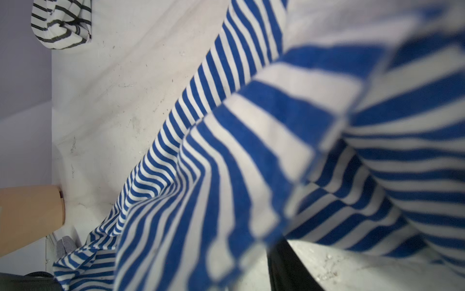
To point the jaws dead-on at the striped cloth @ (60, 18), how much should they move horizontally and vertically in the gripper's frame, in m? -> left: 0.240 meters, up: 0.129 meters
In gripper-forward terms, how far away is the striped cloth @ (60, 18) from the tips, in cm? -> 22.3 centimeters
